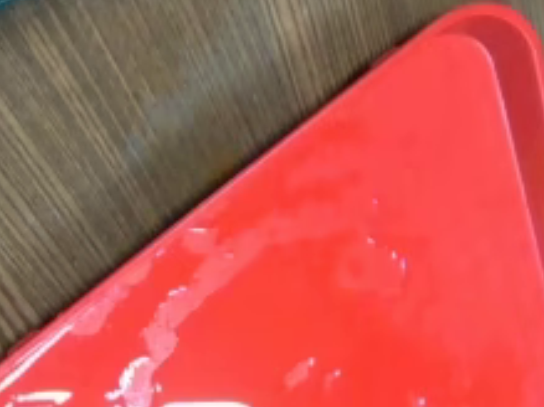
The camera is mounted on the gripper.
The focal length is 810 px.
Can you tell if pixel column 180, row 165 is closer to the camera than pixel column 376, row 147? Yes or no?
yes
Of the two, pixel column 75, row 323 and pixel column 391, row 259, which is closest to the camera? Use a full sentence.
Of pixel column 75, row 323 and pixel column 391, row 259, the one in front from the camera's view is pixel column 75, row 323.
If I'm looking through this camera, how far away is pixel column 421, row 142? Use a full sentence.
The camera sees pixel column 421, row 142 at a depth of 0.339 metres.
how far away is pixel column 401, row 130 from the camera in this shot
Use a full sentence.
The distance between the lens and pixel column 401, row 130 is 0.329 metres.
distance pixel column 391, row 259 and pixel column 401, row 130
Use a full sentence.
Pixel column 391, row 259 and pixel column 401, row 130 sit about 0.061 metres from each other.
